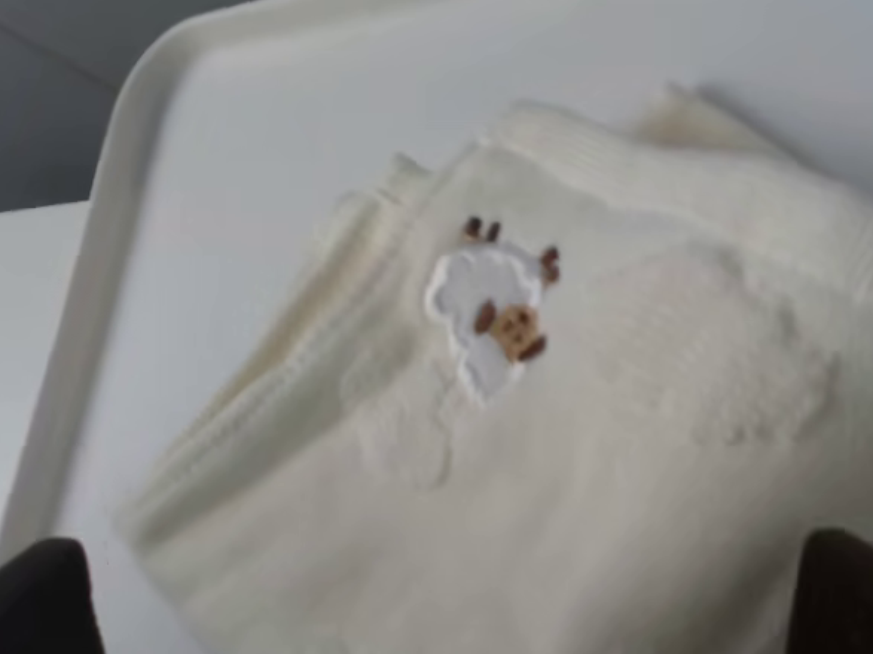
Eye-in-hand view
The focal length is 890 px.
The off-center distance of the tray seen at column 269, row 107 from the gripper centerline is 5 cm to the left.
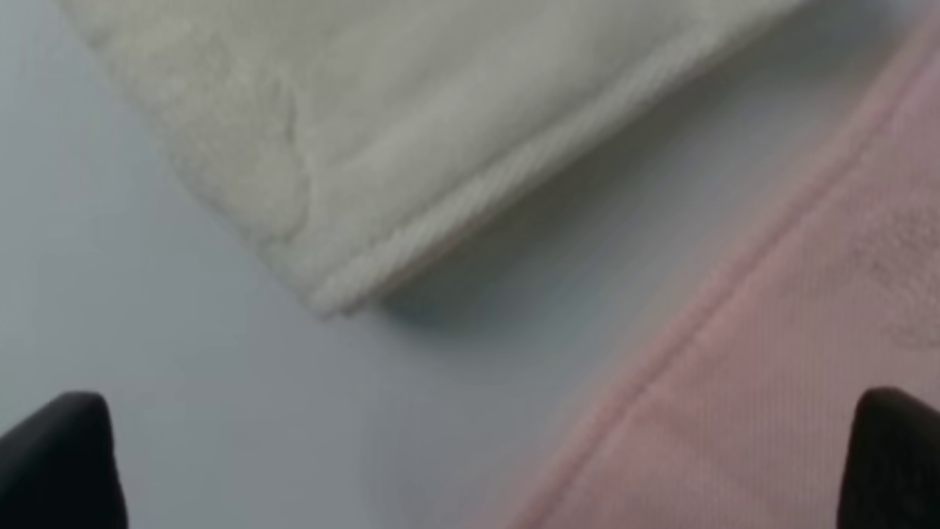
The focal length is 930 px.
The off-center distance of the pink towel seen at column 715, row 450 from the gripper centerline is 4 cm to the right.
